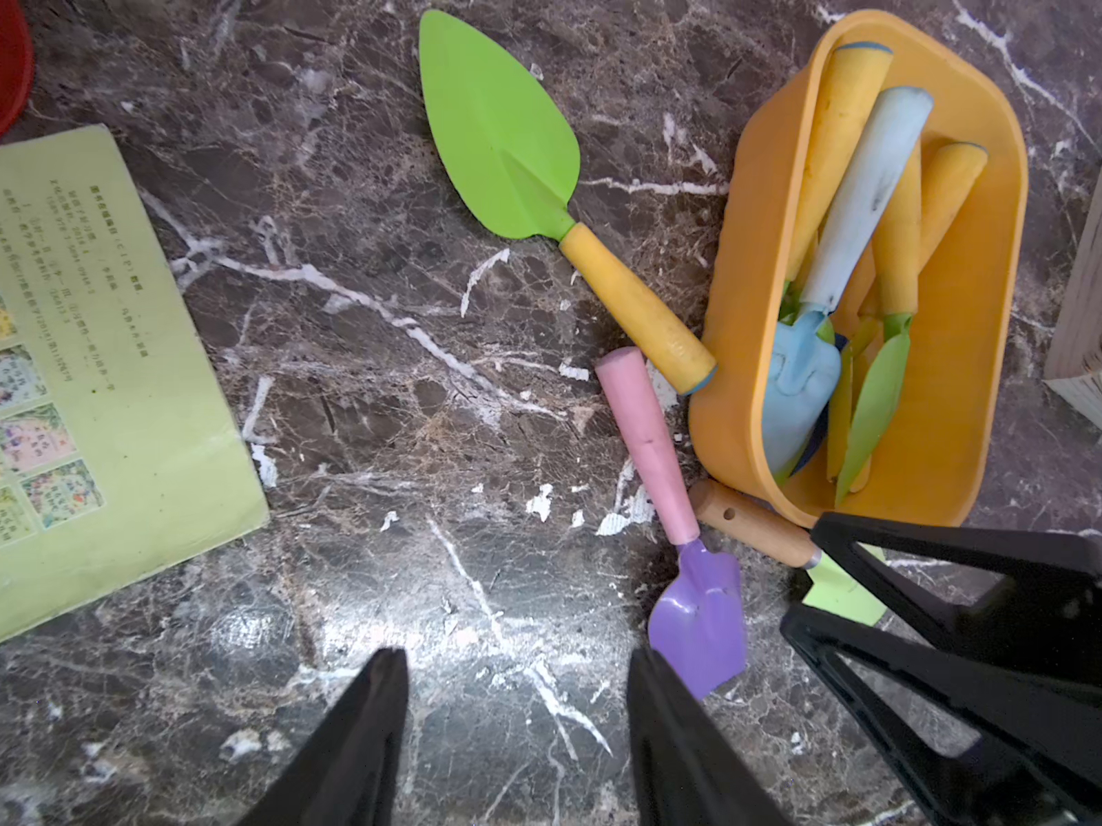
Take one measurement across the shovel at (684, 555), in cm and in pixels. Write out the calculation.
Real size ~ 17.9 cm
Edges: (649, 379), (711, 690)
Size in the image = sqrt((711 - 649)**2 + (690 - 379)**2) = 317 px
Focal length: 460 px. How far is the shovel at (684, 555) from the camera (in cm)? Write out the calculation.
Depth = focal length * real size / size in the image = 460 * 17.9 / 317 = 26.0 cm
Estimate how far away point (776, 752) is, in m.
0.303
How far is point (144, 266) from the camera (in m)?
0.197
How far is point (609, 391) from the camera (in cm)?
24.5
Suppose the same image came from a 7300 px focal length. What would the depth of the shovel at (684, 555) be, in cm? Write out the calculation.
Depth = focal length * real size / size in the image = 7300 * 17.9 / 317 = 412.2 cm
